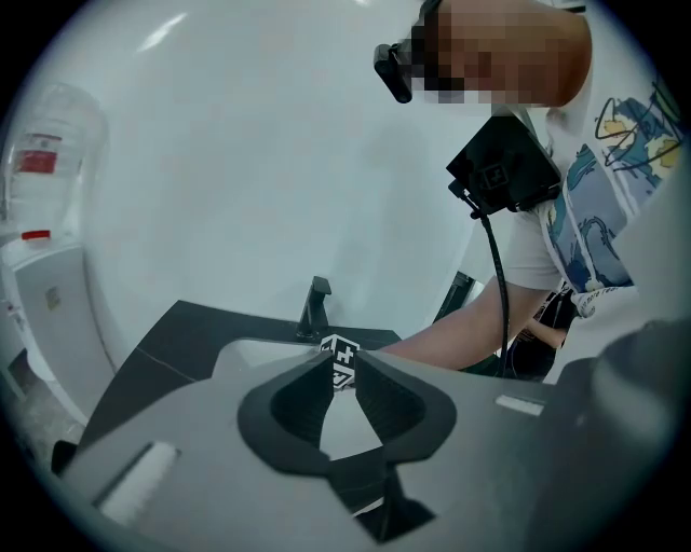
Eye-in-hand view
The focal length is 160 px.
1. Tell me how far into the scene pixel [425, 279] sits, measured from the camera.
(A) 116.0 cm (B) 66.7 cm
(B)
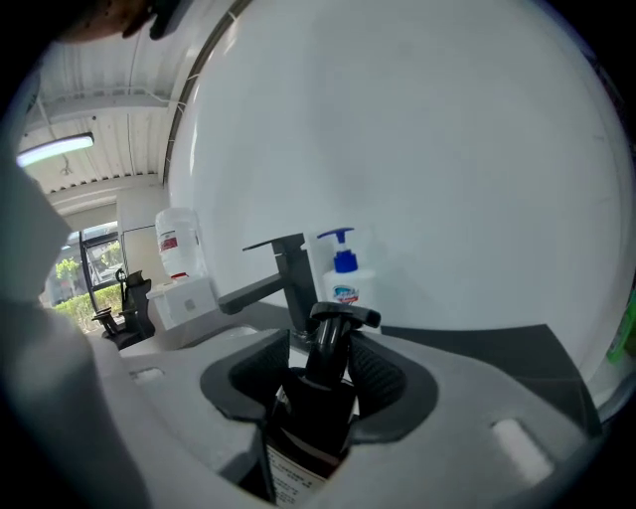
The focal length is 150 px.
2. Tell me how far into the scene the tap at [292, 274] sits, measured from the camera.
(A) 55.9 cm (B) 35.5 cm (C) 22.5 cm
(C)
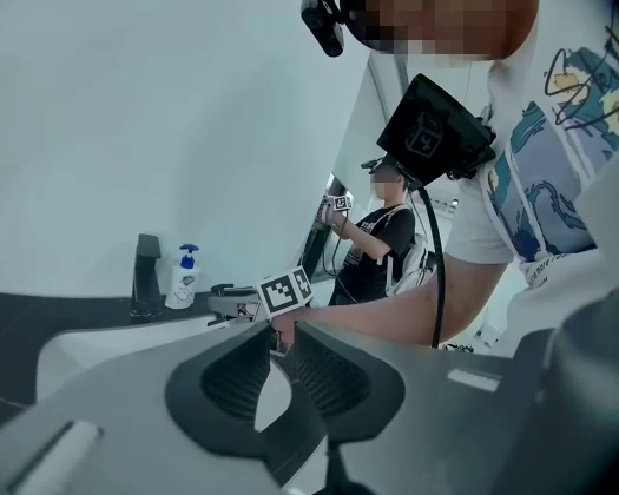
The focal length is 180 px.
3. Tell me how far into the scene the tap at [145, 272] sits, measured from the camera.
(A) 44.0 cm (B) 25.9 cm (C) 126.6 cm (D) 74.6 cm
(B)
